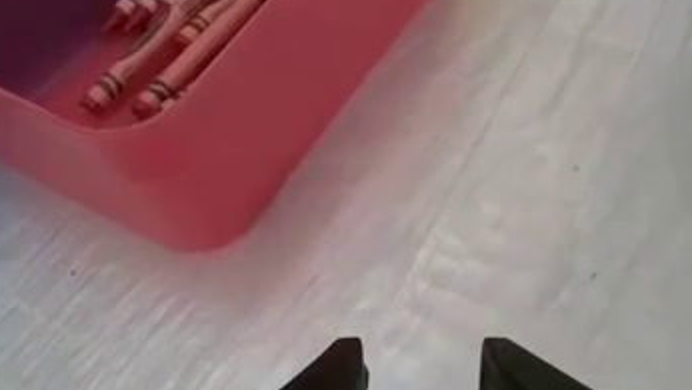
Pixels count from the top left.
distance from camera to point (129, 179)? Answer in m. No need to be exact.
Approximately 0.16 m.
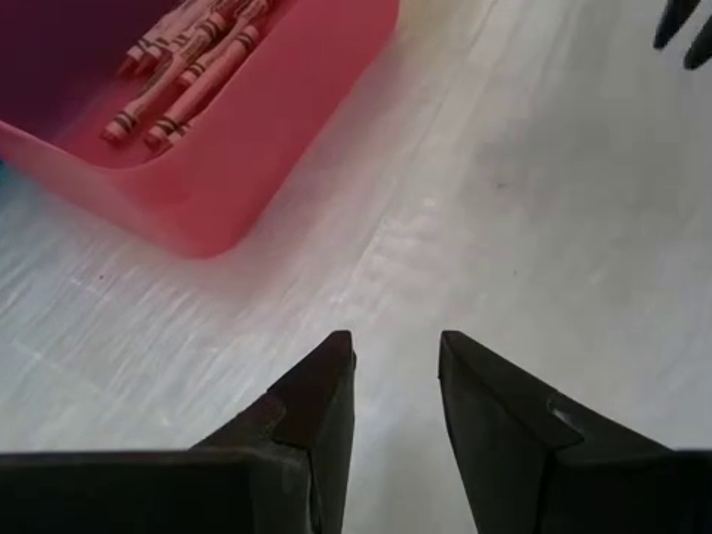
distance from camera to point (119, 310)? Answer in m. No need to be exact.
Approximately 0.18 m.
